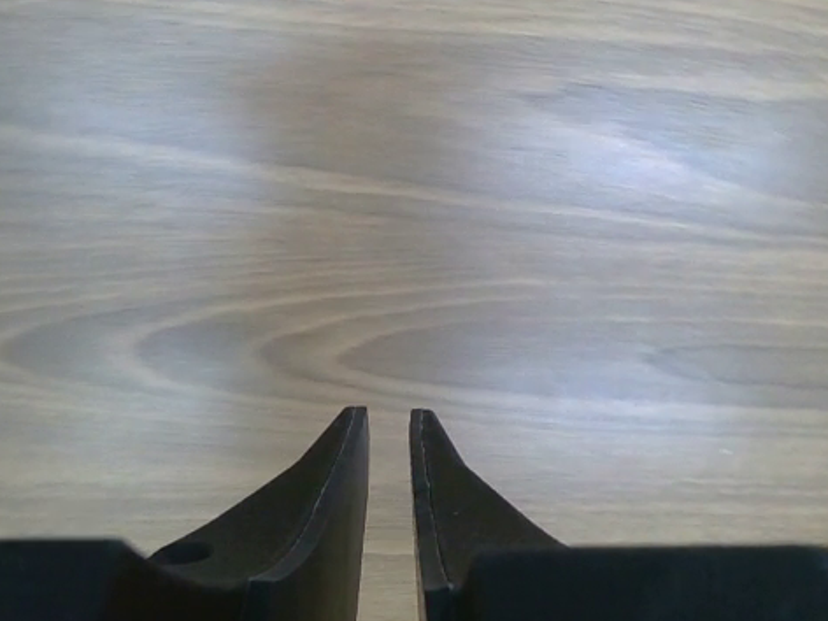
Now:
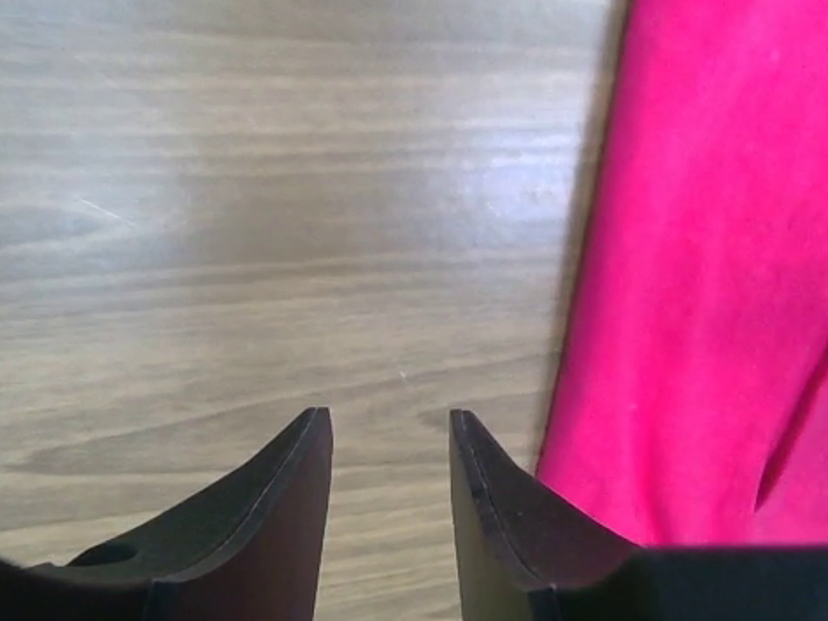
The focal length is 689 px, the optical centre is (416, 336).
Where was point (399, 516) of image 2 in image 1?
out of view
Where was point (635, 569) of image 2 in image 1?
on the gripper
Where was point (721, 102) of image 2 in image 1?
out of view
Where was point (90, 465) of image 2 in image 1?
out of view
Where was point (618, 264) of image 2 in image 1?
out of view
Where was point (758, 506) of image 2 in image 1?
out of view
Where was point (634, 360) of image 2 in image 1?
out of view
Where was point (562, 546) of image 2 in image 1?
on the gripper
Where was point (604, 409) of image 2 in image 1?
out of view
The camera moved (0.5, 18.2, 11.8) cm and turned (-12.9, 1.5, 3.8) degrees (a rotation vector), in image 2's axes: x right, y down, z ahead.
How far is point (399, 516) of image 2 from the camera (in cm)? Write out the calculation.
Same point in image 1: out of view, so can't triangulate
Estimated depth ≈ 23.8 cm
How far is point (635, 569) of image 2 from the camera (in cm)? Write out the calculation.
Same point in image 1: it moves with the camera, so can't triangulate
Estimated depth ≈ 3.5 cm
